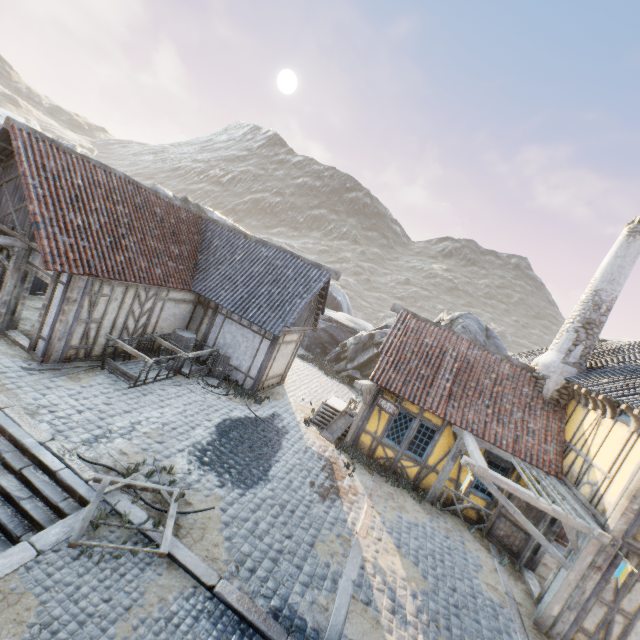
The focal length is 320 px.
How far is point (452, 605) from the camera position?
24.1ft

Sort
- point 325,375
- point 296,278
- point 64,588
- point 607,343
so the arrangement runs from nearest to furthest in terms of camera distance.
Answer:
point 64,588 < point 296,278 < point 607,343 < point 325,375

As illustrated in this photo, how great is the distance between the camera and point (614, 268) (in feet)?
37.4

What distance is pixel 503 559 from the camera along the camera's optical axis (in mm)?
9570

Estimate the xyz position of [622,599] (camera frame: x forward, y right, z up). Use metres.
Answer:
(7.33, 6.93, -6.40)

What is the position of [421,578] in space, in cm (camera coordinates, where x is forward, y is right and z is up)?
(773, 245, -624)

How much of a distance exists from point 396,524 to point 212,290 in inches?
414

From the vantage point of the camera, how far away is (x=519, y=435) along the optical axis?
35.2 feet

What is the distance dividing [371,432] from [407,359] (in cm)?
309

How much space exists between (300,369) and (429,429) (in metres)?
9.64

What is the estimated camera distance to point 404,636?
614cm

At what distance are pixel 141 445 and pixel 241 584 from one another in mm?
4064

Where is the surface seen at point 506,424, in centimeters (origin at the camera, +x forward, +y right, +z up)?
(1099, 641, -359)

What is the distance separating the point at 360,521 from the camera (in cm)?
873

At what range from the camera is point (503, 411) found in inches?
446

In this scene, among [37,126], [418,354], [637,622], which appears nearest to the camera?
[637,622]

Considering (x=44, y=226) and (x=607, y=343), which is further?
(x=607, y=343)

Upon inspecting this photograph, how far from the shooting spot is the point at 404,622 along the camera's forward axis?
21.1 feet

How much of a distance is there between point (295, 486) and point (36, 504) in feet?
18.4

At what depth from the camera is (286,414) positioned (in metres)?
13.0

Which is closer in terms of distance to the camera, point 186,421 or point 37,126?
point 186,421

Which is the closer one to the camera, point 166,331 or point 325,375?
point 166,331

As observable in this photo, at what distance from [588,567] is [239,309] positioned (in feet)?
40.8
